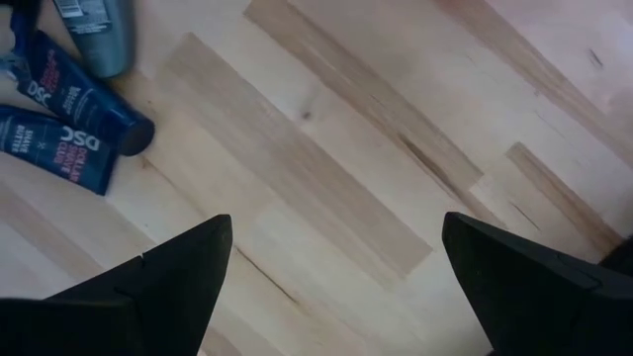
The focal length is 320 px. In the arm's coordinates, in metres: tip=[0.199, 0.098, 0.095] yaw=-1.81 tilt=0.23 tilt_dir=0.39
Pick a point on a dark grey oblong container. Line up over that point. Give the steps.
Dark grey oblong container: at (106, 47)
Where the gripper would land: (353, 179)
Gap right in the picture ≈ -0.149 m
Gap up in the picture ≈ 0.081 m
Picture right, in the arm's axes = (cos(yaw), sin(yaw)) = (cos(-1.81), sin(-1.81)) = (-0.237, -0.972)
Picture up, in the arm's axes = (-sin(yaw), cos(yaw)) = (0.972, -0.237)
Move = gap right × picture right + gap up × picture up = -0.149 × (-0.237, -0.972) + 0.081 × (0.972, -0.237) = (0.114, 0.126) m
Goal = tip + move = (0.199, 0.098) + (0.114, 0.126) = (0.313, 0.224) m
Length of the move = √(0.114² + 0.126²) = 0.170 m
Lined up already (within 0.02 m)? 0.170 ≥ 0.02, so no
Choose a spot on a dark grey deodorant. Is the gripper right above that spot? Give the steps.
Dark grey deodorant: at (97, 19)
Where the gripper would land: (353, 179)
Gap right in the picture ≈ -0.149 m
Gap up in the picture ≈ 0.096 m
Picture right, in the arm's axes = (cos(yaw), sin(yaw)) = (cos(-1.81), sin(-1.81)) = (-0.237, -0.972)
Picture up, in the arm's axes = (-sin(yaw), cos(yaw)) = (0.972, -0.237)
Move = gap right × picture right + gap up × picture up = -0.149 × (-0.237, -0.972) + 0.096 × (0.972, -0.237) = (0.129, 0.122) m
Goal = tip + move = (0.199, 0.098) + (0.129, 0.122) = (0.328, 0.220) m
Length of the move = √(0.129² + 0.122²) = 0.178 m
Lined up (within 0.02 m)? 0.178 ≥ 0.02, so no
